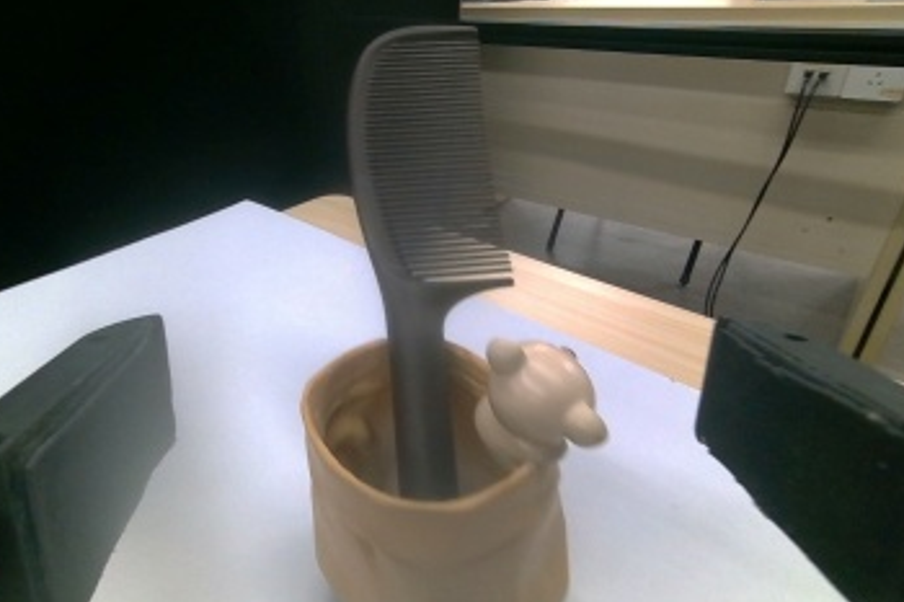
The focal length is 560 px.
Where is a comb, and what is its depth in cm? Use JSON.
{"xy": [417, 140], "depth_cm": 19.6}
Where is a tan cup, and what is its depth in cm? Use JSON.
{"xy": [466, 551], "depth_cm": 13.8}
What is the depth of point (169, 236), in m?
0.481
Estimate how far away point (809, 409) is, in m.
0.071
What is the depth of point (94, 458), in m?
0.068
